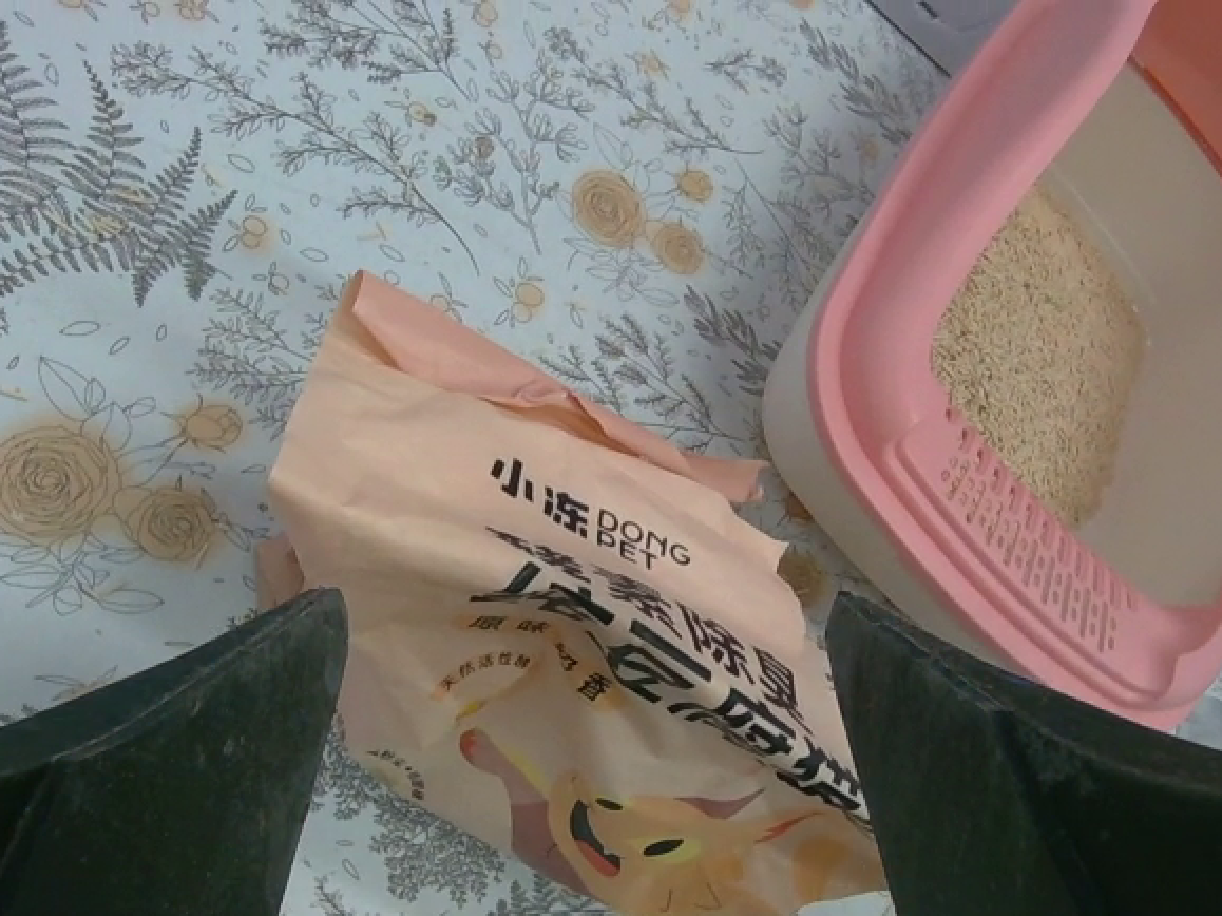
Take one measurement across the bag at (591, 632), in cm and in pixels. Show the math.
Real span ≈ 14.2 cm
Edge pixels: (490, 842), (678, 453)
Apparent span = √((678 − 490)² + (842 − 453)²) = 432 px
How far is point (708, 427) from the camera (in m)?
0.404
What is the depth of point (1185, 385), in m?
0.527
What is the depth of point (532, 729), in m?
0.238
